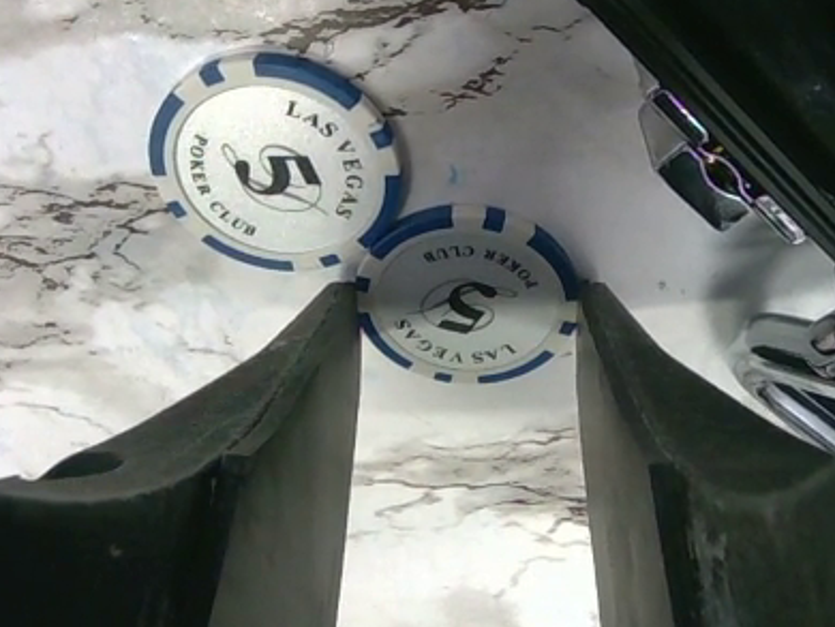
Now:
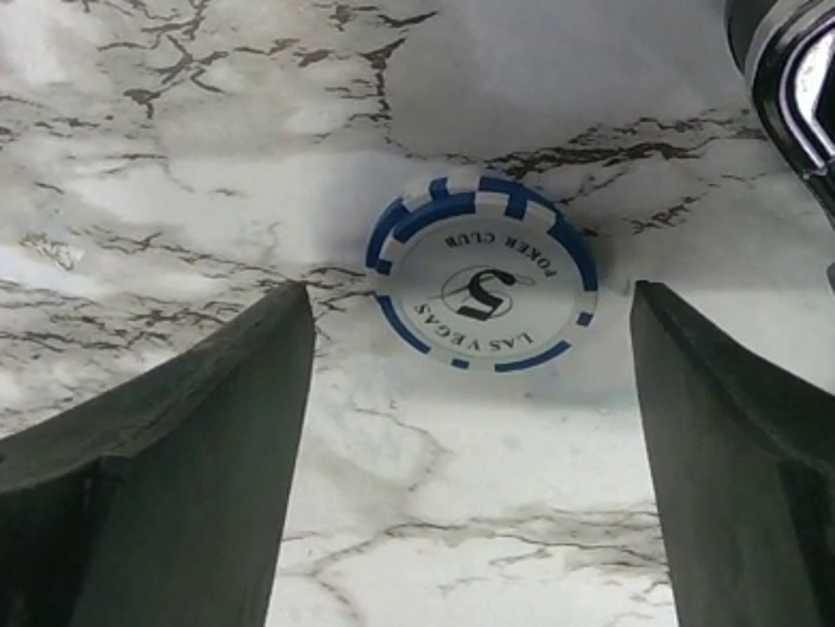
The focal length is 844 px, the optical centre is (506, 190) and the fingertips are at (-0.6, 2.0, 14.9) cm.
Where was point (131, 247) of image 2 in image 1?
out of view
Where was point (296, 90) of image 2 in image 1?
out of view
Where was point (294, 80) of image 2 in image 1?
out of view
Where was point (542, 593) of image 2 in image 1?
[440, 543]
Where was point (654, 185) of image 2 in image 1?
[456, 45]
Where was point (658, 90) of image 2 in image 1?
out of view
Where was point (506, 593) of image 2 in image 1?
[401, 546]
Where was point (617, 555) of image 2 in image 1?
[511, 492]
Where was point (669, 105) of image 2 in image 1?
out of view
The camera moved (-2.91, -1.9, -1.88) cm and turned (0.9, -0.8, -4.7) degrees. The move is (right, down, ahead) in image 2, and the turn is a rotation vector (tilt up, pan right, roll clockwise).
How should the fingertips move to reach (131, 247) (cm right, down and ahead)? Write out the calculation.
Same point in image 1: out of view, so can't triangulate
Depth by eye ~ 15.9 cm
Right of the camera = (x - centre x) * depth / focal length = (131 - 506) * 15.9 / 844 = -7.1 cm
Down from the camera = (y - centre y) * depth / focal length = (247 - 190) * 15.9 / 844 = 1.1 cm
Offset = (right, down, depth) - fingertips = (-7.1, 1.1, 15.9) - (-0.6, 2.0, 14.9) = (-6.5, -0.9, 1.0) cm
Between the fingers? no
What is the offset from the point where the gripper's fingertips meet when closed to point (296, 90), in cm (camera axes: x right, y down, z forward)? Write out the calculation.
Same point in image 1: out of view, so can't triangulate
Depth by eye ~ 13.8 cm
Right of the camera = (x - centre x) * depth / focal length = (296 - 506) * 13.8 / 844 = -3.4 cm
Down from the camera = (y - centre y) * depth / focal length = (90 - 190) * 13.8 / 844 = -1.6 cm
Offset = (right, down, depth) - fingertips = (-3.4, -1.6, 13.8) - (-0.6, 2.0, 14.9) = (-2.8, -3.6, -1.1) cm
Between the fingers? no
